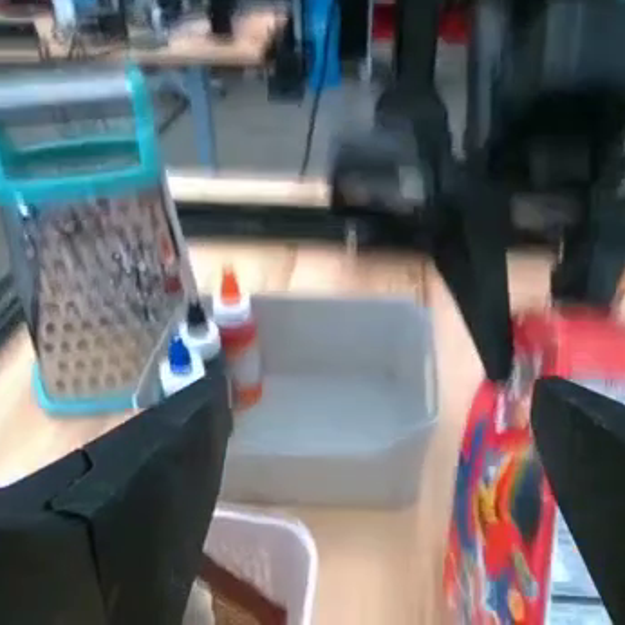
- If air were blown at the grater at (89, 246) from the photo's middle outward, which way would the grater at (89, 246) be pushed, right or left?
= left
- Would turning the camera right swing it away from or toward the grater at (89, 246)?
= away from
